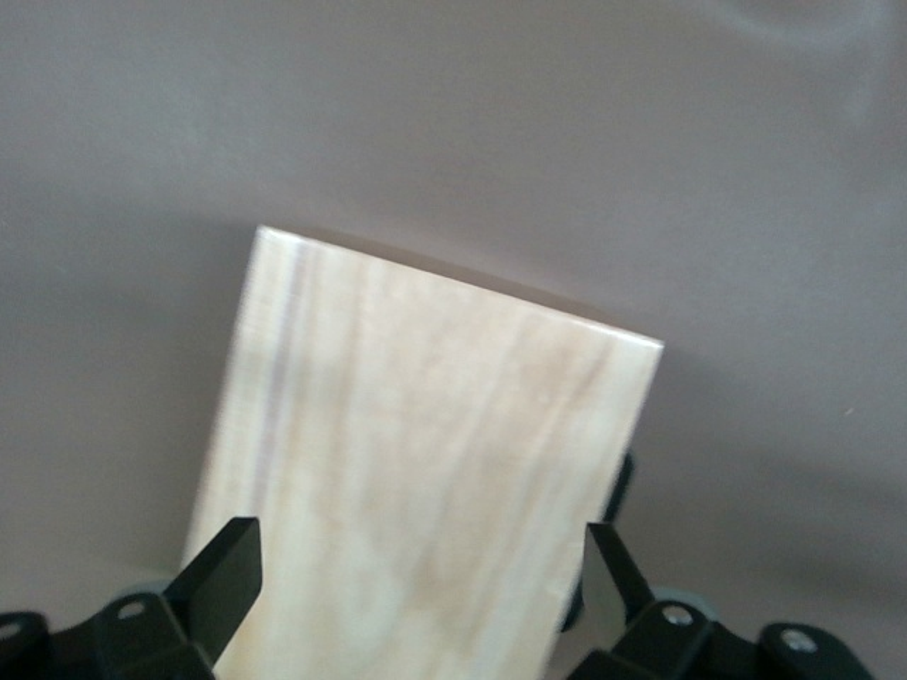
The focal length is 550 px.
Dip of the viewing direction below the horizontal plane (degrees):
80
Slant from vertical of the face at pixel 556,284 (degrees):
90
